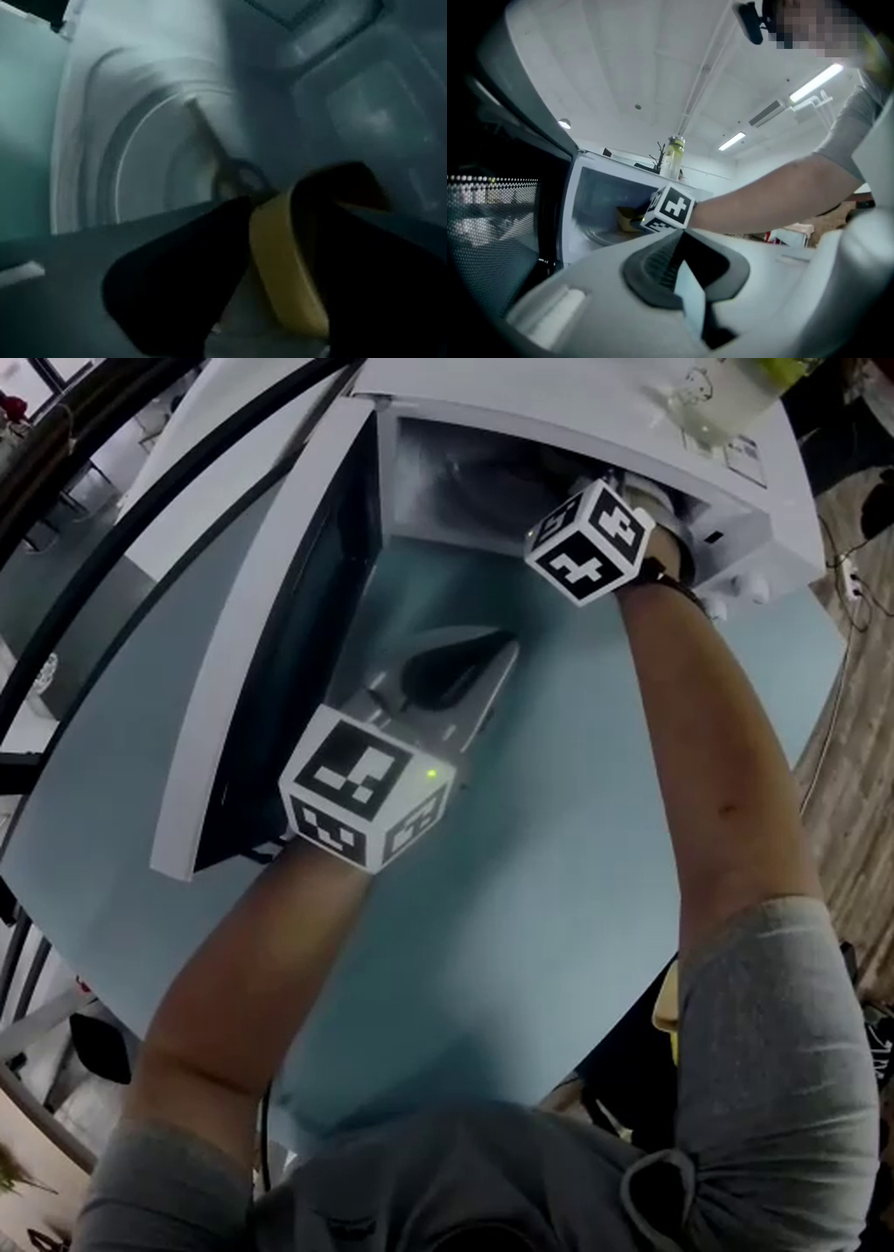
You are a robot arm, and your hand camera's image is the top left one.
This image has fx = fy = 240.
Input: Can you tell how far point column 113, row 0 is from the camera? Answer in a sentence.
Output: The camera is separated from point column 113, row 0 by 147 millimetres.
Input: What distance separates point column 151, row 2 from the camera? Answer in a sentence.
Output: From the look of it, point column 151, row 2 is 159 millimetres from the camera.
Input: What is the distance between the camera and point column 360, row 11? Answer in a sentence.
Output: Looking through the camera, point column 360, row 11 is about 205 millimetres away.
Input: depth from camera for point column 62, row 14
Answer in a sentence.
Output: The camera sees point column 62, row 14 at a depth of 162 millimetres.
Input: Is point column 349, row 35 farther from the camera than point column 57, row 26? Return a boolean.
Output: true
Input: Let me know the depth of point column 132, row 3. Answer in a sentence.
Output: The depth of point column 132, row 3 is 154 millimetres.
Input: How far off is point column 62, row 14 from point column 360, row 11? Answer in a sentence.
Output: The real-world distance between point column 360, row 11 and point column 62, row 14 is approximately 318 millimetres.
